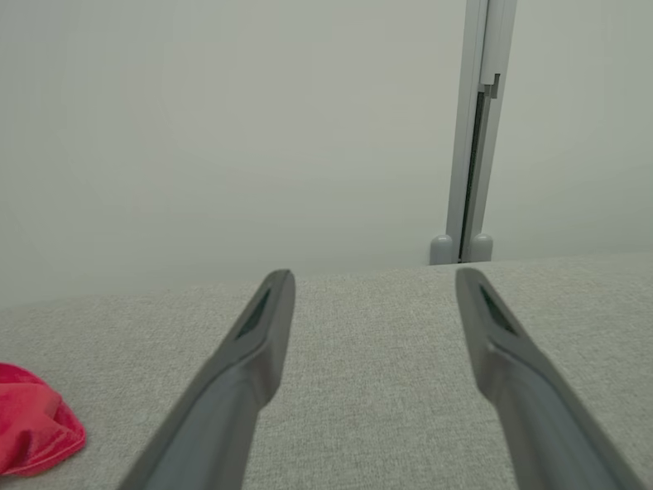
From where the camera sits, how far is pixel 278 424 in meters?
0.227

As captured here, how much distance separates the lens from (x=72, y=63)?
0.579 meters

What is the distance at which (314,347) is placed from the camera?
0.284 m

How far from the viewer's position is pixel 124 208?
2.226ft

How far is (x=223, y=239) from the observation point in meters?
0.705

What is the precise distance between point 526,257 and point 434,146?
0.946 ft

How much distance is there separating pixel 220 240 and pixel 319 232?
16.4 cm

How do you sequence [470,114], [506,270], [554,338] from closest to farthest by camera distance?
1. [554,338]
2. [506,270]
3. [470,114]

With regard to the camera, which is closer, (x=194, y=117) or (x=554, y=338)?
(x=554, y=338)

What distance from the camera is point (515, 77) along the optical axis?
1.891 ft

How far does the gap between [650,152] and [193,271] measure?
0.814m

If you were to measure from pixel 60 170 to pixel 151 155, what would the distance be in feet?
0.441

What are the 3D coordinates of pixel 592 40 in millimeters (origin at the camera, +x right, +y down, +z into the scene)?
(391, -303, 547)

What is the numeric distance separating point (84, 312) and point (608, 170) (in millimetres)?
762

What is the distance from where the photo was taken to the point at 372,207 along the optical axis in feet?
2.226

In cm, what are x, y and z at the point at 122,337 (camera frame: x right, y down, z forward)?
(-15.0, 6.9, 32.3)

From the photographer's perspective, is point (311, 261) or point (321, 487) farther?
point (311, 261)

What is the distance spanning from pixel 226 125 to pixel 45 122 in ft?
0.810

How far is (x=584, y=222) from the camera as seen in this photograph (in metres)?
0.687

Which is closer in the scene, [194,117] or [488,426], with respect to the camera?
[488,426]

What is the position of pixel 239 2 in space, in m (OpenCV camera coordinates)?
(-0.111, -0.313, 0.543)

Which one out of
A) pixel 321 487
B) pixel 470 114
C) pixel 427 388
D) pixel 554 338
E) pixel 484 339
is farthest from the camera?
pixel 470 114

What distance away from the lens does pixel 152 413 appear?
0.245 m
